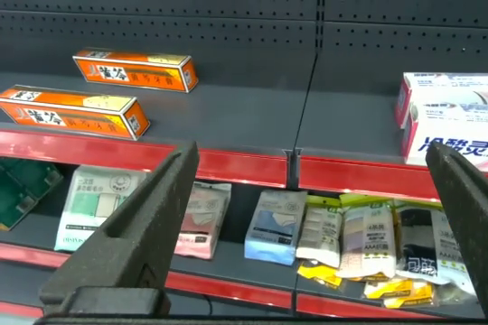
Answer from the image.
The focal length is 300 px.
- range to the orange boxes: 45.6cm.
- the orange boxes est. width: 5.1cm.
